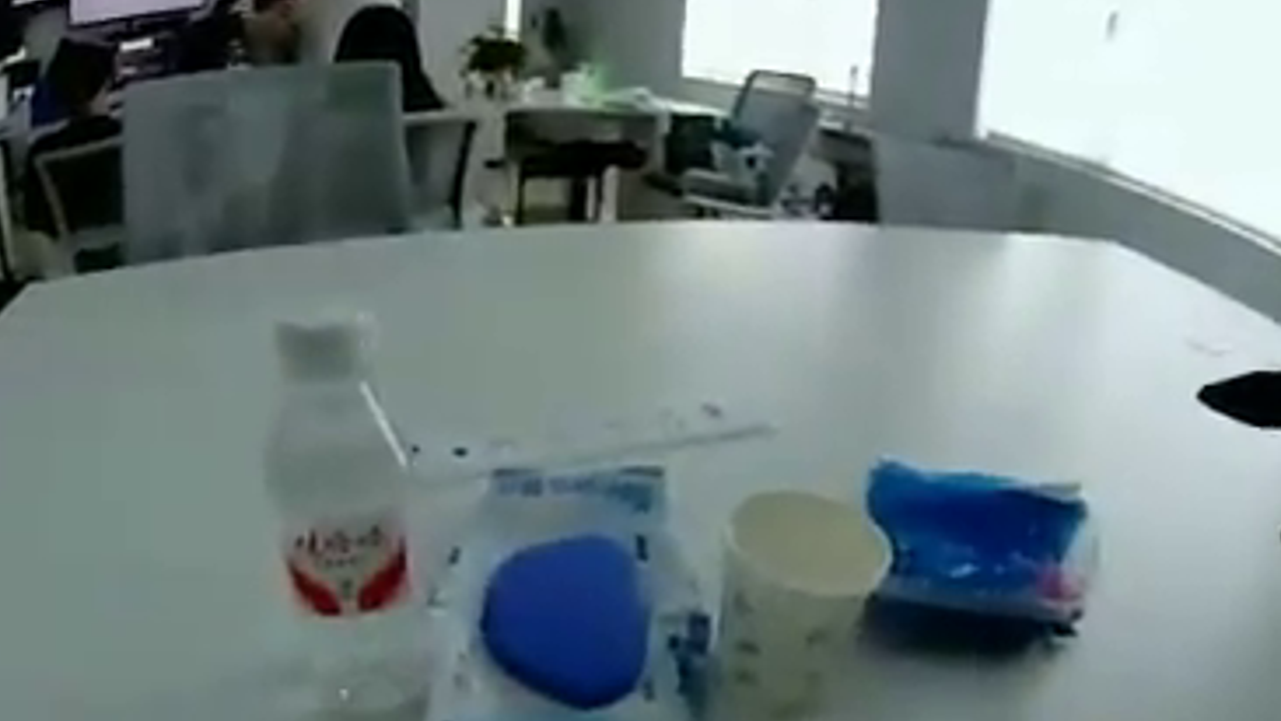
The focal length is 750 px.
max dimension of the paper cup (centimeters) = 9.3
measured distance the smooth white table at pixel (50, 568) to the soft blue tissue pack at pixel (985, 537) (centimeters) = 55.1
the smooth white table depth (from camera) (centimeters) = 36.4
